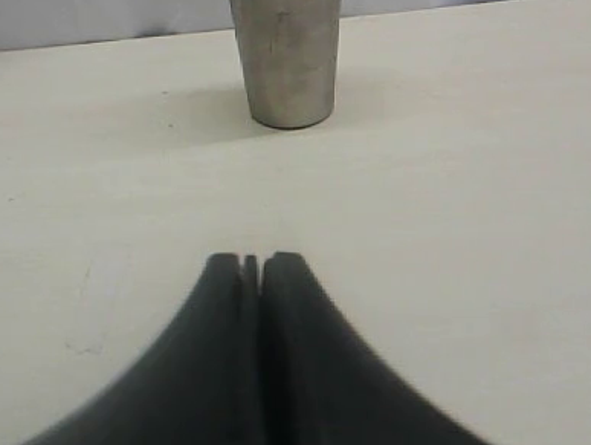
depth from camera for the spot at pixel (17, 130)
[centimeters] 53.9 centimeters
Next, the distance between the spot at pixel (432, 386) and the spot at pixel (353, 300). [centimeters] 6.2 centimeters
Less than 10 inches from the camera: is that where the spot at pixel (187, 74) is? no
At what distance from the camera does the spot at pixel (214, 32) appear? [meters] 0.657 meters
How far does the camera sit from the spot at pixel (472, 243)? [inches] 16.1 inches
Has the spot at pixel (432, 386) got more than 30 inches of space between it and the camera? no
